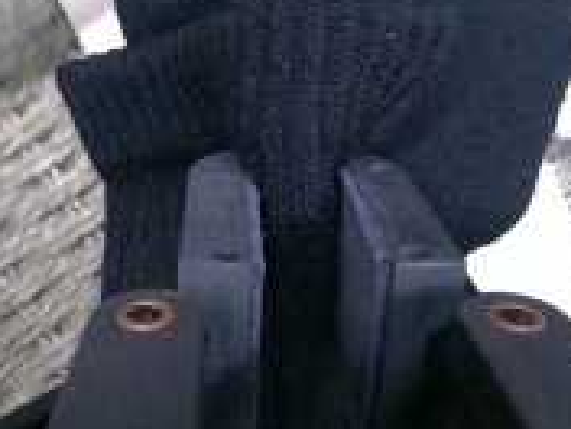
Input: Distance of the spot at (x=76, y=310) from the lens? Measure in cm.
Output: about 18.7 centimeters
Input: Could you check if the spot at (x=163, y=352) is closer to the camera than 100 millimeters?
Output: yes
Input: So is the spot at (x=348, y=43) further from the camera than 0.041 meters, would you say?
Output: yes
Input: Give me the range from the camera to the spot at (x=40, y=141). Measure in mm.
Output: about 187 millimeters
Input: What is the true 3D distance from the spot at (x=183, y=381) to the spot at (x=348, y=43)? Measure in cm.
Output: about 5.8 centimeters
